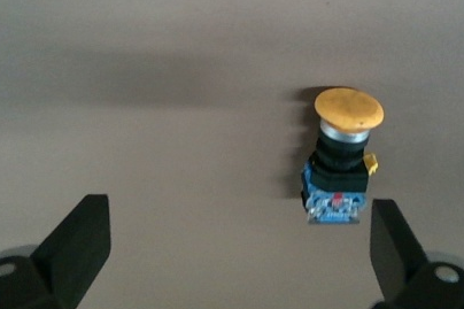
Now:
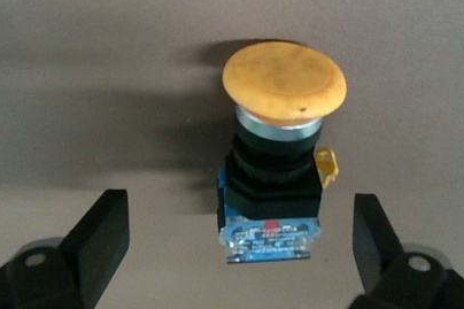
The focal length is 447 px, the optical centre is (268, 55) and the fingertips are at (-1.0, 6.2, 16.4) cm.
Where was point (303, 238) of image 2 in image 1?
[356, 208]
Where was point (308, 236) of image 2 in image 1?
[359, 206]
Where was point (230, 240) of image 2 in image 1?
[312, 206]
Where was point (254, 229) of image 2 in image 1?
[327, 199]
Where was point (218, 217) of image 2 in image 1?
[303, 194]
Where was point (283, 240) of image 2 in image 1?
[343, 208]
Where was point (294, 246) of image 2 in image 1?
[350, 213]
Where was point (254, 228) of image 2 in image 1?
[327, 198]
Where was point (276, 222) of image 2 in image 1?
[340, 194]
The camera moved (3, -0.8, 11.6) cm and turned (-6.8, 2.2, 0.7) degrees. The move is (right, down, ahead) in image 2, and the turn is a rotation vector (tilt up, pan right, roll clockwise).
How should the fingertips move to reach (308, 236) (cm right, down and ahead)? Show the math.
In image 1: (359, 206)
Lens distortion: small
Corrected for the turn = (359, 206) rotated by (6.8, -2.2, -0.7) degrees = (340, 147)
Shift in y = 147 - 236 = -89 px
Pixels from centre = 147 - 55 = 92 px
Depth = (focal length * move down - pixels from centre * move ahead) / shift = (447 * (-0.8) - 92 * 11.6) / (-89) = (-357.6 - 1067.2) / (-89) = -1424.8 / (-89) = 16.0 cm
Right of the camera = (x - centre x) * depth / focal length = (308 - 268) * 16.0 / 447 = 1.4 cm
Down from the camera = (y - centre y) * depth / focal length = (236 - 55) * 16.0 / 447 = 6.5 cm
Offset = (right, down, depth) - fingertips = (1.4, 6.5, 16.0) - (-1.0, 6.2, 16.4) = (2.4, 0.3, -0.4) cm
Is that point where the fingertips would close? maybe
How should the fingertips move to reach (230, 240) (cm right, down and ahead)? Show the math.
In image 1: (312, 206)
Lens distortion: small
Corrected for the turn = (312, 206) rotated by (6.8, -2.2, -0.7) degrees = (295, 148)
Shift in y = 148 - 240 = -92 px
Pixels from centre = 148 - 55 = 93 px
Depth = (focal length * move down - pixels from centre * move ahead) / shift = (447 * (-0.8) - 93 * 11.6) / (-92) = (-357.6 - 1078.8) / (-92) = -1436.4 / (-92) = 15.6 cm
Right of the camera = (x - centre x) * depth / focal length = (230 - 268) * 15.6 / 447 = -1.3 cm
Down from the camera = (y - centre y) * depth / focal length = (240 - 55) * 15.6 / 447 = 6.5 cm
Offset = (right, down, depth) - fingertips = (-1.3, 6.5, 15.6) - (-1.0, 6.2, 16.4) = (-0.3, 0.3, -0.8) cm
Is that point where the fingertips would close? yes
